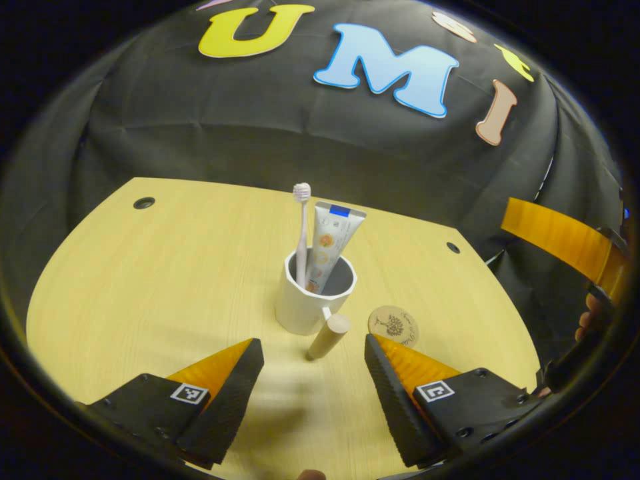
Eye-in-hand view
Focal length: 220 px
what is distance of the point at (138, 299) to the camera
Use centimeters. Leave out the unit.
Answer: 20.5
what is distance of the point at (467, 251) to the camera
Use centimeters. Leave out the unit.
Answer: 61.8
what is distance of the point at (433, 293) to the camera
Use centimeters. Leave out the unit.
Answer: 39.6
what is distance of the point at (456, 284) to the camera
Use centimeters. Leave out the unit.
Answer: 44.7
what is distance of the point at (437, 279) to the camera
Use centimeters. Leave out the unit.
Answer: 44.0
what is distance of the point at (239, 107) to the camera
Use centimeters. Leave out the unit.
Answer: 41.8
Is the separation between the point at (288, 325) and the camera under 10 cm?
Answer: No.
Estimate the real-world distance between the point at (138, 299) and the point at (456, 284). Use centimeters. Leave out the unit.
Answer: 64.4
